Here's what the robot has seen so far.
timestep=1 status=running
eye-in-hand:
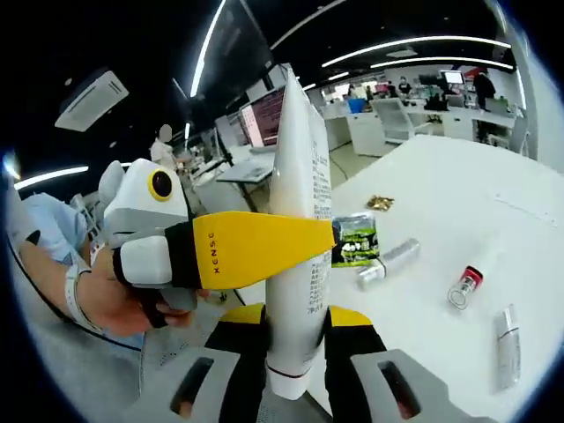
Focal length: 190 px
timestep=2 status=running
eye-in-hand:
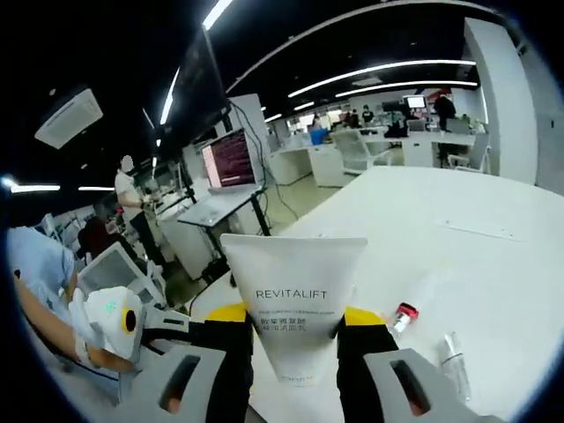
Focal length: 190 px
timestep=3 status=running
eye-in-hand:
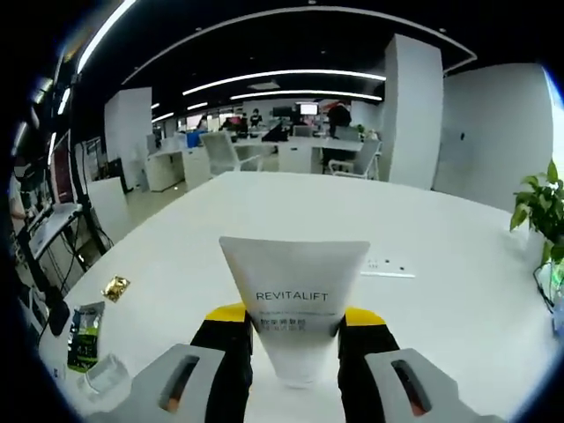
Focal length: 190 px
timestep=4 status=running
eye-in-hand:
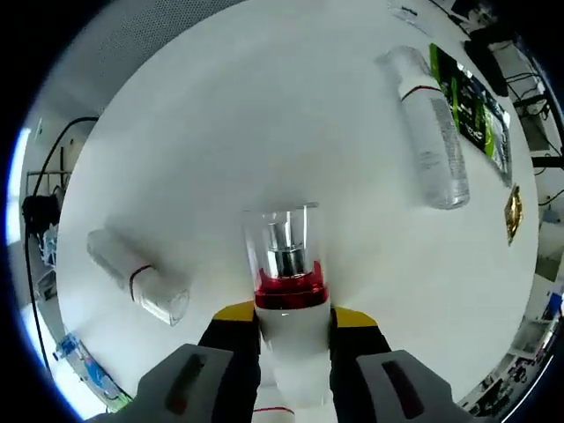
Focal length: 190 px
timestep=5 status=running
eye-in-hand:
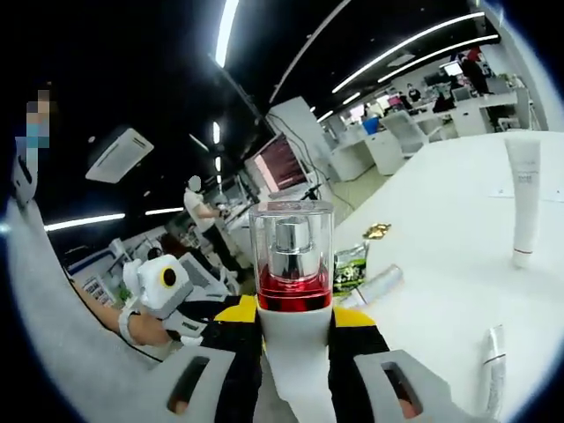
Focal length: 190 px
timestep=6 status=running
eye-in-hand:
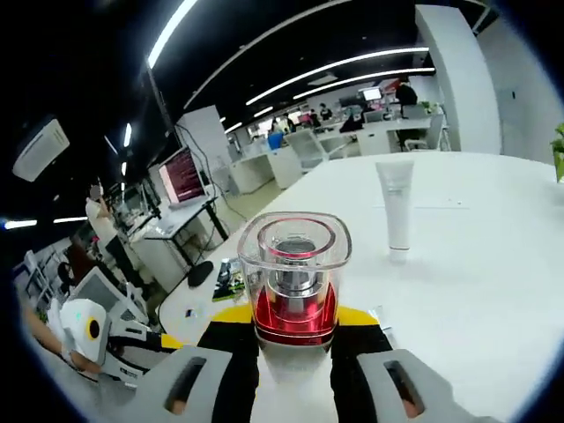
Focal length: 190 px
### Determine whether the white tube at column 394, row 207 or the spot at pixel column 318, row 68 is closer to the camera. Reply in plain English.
Comparing the white tube at column 394, row 207 with the spot at pixel column 318, row 68, the nearer to the camera is the white tube at column 394, row 207.

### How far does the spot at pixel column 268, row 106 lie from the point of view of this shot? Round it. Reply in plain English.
Looking through the camera, the spot at pixel column 268, row 106 is about 201 in away.

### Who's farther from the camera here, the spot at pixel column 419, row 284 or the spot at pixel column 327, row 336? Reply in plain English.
Between the spot at pixel column 419, row 284 and the spot at pixel column 327, row 336, the more distant from the lens is the spot at pixel column 419, row 284.

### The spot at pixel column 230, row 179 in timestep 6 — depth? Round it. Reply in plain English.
The photo places the spot at pixel column 230, row 179 in timestep 6 at a depth of 164 in.

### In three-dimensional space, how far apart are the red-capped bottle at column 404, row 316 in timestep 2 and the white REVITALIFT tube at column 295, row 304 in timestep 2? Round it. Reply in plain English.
The white REVITALIFT tube at column 295, row 304 in timestep 2 lies at a distance from the red-capped bottle at column 404, row 316 in timestep 2 of about 9 in.

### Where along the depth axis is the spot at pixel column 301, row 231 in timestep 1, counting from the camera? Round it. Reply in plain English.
The z-distance from the camera to the spot at pixel column 301, row 231 in timestep 1 is 3 in.

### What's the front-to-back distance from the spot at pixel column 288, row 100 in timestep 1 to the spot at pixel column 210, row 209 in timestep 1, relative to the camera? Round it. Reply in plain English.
From the camera, the spot at pixel column 210, row 209 in timestep 1 is more distant than the spot at pixel column 288, row 100 in timestep 1 by 58 in.

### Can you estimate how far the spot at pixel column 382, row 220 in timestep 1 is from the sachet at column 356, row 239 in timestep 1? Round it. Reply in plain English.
Going straight from the sachet at column 356, row 239 in timestep 1 to the spot at pixel column 382, row 220 in timestep 1 covers 3 in.

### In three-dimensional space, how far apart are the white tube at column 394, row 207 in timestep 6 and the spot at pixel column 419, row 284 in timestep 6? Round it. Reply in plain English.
The segment joining the white tube at column 394, row 207 in timestep 6 and the spot at pixel column 419, row 284 in timestep 6 has a length of 5 in.

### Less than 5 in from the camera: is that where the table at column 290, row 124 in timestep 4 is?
Yes

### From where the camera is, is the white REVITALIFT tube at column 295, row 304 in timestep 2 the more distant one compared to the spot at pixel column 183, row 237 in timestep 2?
No

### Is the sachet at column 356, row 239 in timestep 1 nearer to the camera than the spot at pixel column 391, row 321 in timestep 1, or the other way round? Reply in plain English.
Looking at the spot at pixel column 391, row 321 in timestep 1 and the sachet at column 356, row 239 in timestep 1, the camera sits closer to the spot at pixel column 391, row 321 in timestep 1.

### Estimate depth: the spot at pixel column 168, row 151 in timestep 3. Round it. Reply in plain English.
Relative to the camera, the spot at pixel column 168, row 151 in timestep 3 sits at a depth of 93 in.

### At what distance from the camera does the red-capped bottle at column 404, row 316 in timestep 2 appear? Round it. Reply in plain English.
Looking through the camera, the red-capped bottle at column 404, row 316 in timestep 2 is about 8 in away.

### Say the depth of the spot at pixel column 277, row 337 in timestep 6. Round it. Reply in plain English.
The spot at pixel column 277, row 337 in timestep 6 appears at a camera distance of 3 in.

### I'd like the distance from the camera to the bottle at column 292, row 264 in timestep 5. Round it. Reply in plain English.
The estimated depth of the bottle at column 292, row 264 in timestep 5 from the camera is 3 in.

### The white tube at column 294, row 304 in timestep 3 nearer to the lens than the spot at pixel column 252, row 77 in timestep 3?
Yes

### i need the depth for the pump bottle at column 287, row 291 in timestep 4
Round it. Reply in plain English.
Relative to the camera, the pump bottle at column 287, row 291 in timestep 4 sits at a depth of 3 in.

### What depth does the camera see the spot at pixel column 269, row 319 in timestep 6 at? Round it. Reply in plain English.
The distance between the lens and the spot at pixel column 269, row 319 in timestep 6 is 3 in.

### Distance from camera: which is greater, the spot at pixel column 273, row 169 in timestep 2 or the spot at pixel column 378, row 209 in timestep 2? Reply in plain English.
Looking at the spot at pixel column 273, row 169 in timestep 2 and the spot at pixel column 378, row 209 in timestep 2, the one further back is the spot at pixel column 273, row 169 in timestep 2.

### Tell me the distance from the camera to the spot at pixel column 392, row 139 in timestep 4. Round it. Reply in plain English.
The range from the camera to the spot at pixel column 392, row 139 in timestep 4 is 4 in.

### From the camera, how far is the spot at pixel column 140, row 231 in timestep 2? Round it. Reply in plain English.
The spot at pixel column 140, row 231 in timestep 2 is at a depth of 62 in.

